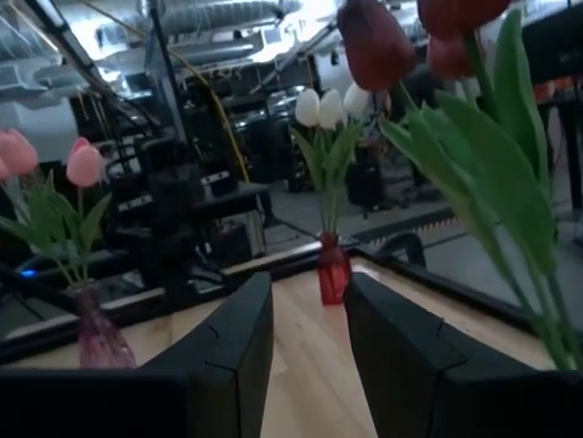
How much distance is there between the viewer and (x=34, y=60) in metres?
4.595

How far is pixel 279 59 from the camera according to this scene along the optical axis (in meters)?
5.319

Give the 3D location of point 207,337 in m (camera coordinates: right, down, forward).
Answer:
(-0.015, 0.021, 0.068)

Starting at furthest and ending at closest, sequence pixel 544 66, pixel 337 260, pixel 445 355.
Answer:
pixel 544 66 → pixel 337 260 → pixel 445 355

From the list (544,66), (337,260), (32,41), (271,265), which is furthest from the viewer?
(32,41)

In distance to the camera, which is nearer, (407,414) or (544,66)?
(407,414)

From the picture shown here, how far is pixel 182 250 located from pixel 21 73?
17.200 feet

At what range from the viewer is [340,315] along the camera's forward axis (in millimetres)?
579

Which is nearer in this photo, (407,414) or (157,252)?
(407,414)

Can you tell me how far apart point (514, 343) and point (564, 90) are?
9.481ft

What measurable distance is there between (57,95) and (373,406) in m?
5.699

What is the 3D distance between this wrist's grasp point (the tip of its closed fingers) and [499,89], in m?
0.131

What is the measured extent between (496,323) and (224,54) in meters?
5.309

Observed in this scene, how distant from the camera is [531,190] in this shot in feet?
0.547

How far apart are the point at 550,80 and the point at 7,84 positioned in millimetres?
5498

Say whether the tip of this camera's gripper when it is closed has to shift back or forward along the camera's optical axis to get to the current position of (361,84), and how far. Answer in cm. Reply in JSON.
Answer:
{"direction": "forward", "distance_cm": 9.0}

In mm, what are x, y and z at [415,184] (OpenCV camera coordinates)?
(1552, -433, 4991)

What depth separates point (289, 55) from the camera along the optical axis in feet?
17.486

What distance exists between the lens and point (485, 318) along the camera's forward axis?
49.2 centimetres

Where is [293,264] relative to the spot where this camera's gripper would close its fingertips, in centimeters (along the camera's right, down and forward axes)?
(-0.3, 7.3, 69.0)

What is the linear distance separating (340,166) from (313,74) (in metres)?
5.255

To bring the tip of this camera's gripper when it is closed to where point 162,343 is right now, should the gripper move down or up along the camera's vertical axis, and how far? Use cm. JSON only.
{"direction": "down", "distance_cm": 17.4}

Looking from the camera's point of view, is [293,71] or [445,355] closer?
[445,355]

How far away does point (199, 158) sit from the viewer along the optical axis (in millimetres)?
631

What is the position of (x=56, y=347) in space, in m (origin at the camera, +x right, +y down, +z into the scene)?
(-0.409, 0.223, 0.664)

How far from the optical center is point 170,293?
736 mm

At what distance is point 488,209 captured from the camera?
0.183 meters
